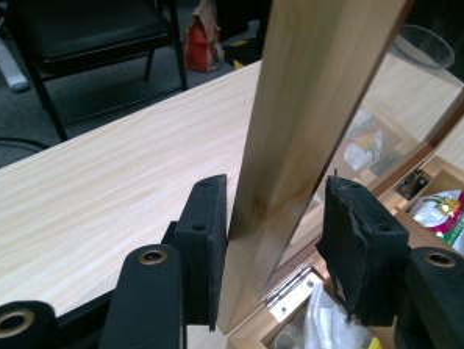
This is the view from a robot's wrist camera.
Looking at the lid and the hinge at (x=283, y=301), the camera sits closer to the lid.
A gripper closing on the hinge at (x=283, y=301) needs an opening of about 1.4 cm.
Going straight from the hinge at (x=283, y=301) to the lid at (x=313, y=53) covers 15.9 cm.
